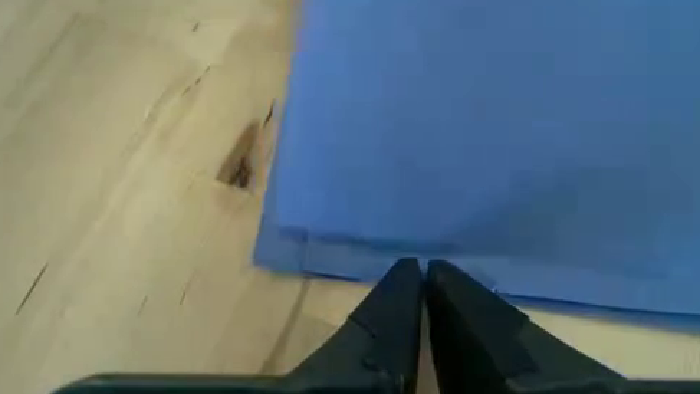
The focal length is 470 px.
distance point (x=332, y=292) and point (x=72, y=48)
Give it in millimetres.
That's roughly 86 mm.
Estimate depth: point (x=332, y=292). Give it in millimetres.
That's 107 mm.
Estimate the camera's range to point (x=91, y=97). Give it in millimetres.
I'd estimate 113 mm.
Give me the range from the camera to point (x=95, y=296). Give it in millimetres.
Point (x=95, y=296) sits about 101 mm away.
